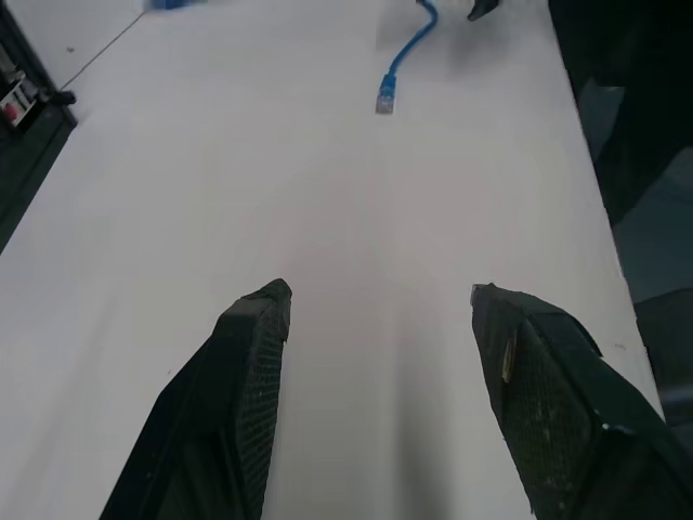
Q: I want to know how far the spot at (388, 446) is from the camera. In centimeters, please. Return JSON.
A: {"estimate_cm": 15.3}
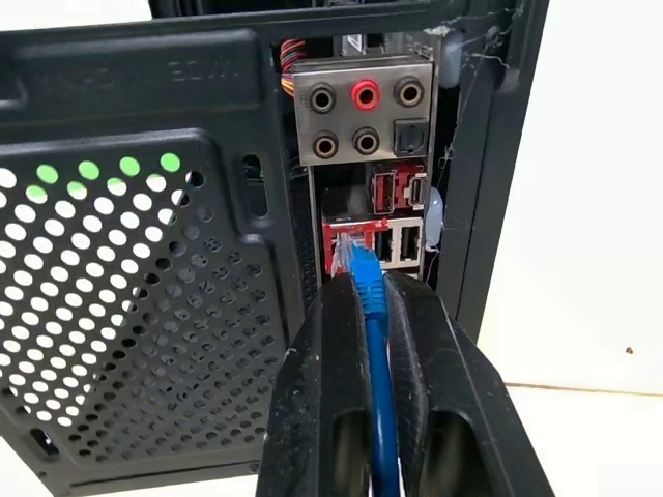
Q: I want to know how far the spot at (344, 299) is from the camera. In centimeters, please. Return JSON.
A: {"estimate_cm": 7.8}
